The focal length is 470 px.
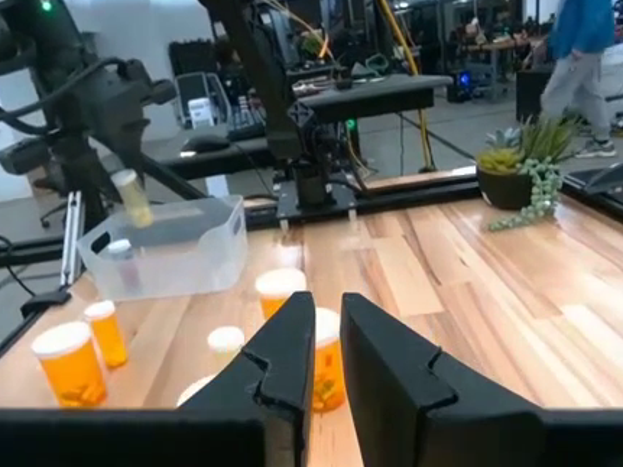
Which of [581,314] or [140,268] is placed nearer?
[581,314]

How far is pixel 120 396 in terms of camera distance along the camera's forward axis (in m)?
0.41

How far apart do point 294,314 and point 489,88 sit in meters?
5.17

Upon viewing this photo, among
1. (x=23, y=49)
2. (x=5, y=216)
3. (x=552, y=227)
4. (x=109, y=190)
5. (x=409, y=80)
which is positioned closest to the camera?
(x=23, y=49)

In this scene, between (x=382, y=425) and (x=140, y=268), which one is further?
(x=140, y=268)

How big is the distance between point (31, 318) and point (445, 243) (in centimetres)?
54.3

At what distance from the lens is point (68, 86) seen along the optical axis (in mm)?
413

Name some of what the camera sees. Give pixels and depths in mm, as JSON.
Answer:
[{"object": "bin", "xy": [175, 249], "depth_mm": 568}]

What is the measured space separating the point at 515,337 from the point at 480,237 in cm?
22.7

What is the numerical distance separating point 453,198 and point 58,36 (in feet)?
1.94

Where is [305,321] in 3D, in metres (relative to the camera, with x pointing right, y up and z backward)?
(-0.001, -0.016, -0.087)

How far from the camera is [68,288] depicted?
64.6 cm

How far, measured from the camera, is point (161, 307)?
1.825 ft

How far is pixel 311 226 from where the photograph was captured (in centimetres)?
74.6

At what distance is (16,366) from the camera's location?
0.47 meters

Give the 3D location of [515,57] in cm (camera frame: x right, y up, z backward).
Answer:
(196.0, 170.0, -456.8)

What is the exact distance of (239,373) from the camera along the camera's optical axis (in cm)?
6.7

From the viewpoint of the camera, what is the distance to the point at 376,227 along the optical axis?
705mm
